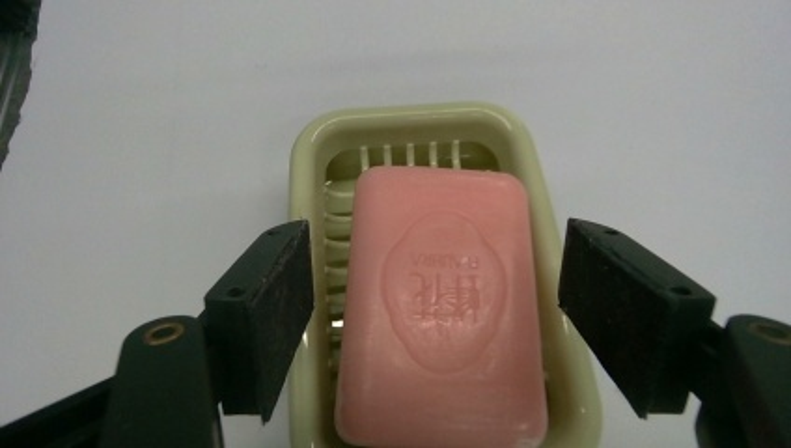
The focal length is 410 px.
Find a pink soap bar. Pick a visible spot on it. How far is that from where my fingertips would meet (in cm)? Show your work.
Where the fingertips would meet: pixel (430, 251), depth ≈ 11.4 cm
Pink soap bar: pixel (441, 379), depth ≈ 9.9 cm
Ahead = object depth - fingertip depth = 9.9 - 11.4 = -1.5 cm
Right of the fingertips ≈ 0.2 cm
Down from the fingertips ≈ 3.0 cm
Straight-line distance = √(ahead² + right² + down²) = √((-1.5)² + 0.2² + 3.0²) = 3.4 cm
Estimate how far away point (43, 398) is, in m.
0.14
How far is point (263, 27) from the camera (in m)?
0.20
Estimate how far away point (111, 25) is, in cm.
19.8
